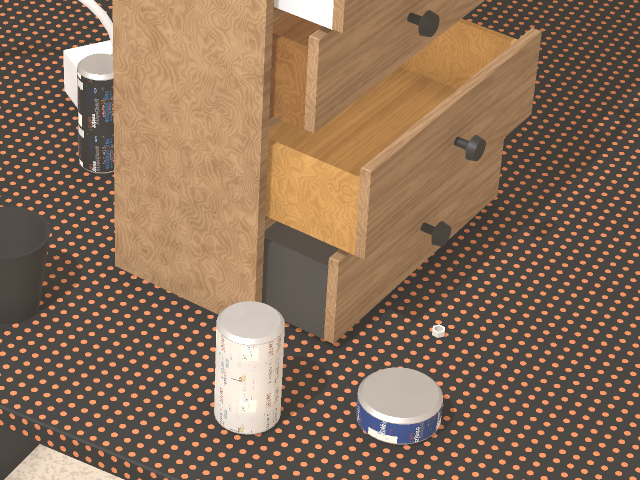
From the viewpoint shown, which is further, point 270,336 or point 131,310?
point 131,310

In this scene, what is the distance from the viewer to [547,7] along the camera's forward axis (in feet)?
9.372

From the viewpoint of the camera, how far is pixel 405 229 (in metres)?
2.300

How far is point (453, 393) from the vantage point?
2222 millimetres

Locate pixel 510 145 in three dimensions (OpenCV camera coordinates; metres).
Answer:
(0.226, -0.112, 2.592)

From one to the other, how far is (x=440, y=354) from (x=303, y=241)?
221 millimetres

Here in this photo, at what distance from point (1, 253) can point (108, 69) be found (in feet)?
0.861

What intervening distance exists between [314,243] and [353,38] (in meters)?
0.338

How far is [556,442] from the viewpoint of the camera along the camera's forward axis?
2169 millimetres

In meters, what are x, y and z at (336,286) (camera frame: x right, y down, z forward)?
(0.017, 0.047, 2.210)

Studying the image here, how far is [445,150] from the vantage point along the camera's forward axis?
2.236 m

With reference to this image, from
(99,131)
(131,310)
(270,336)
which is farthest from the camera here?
(99,131)

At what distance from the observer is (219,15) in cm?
209.5

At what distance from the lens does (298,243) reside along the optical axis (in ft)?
7.838

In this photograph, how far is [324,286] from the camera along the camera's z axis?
222.3 centimetres

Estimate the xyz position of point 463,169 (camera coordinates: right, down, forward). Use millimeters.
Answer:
(151, -74, 2294)

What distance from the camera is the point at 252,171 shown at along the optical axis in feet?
7.127

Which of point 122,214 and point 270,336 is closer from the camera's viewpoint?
point 270,336

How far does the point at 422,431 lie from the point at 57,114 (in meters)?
0.698

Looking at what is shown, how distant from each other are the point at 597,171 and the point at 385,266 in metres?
0.383

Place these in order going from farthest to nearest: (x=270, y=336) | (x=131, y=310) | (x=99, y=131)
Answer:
(x=99, y=131), (x=131, y=310), (x=270, y=336)

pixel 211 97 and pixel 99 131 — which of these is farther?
pixel 99 131

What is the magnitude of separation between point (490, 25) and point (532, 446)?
2.651ft
